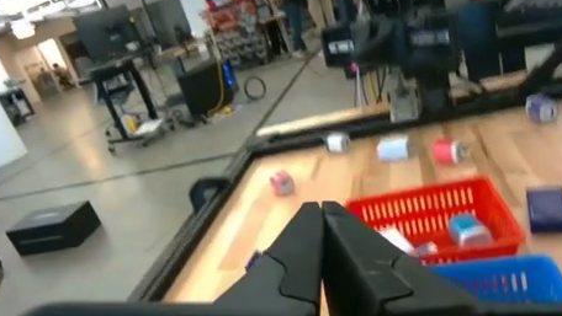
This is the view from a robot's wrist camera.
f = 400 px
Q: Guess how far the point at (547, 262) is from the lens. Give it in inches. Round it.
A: 11 in.
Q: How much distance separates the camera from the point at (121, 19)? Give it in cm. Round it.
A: 362 cm.
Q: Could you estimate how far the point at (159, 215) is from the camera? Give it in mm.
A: 2683 mm.
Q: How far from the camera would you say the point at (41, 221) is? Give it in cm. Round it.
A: 274 cm.
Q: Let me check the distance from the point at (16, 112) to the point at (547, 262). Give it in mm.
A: 6344 mm.
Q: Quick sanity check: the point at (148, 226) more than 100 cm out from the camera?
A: Yes.
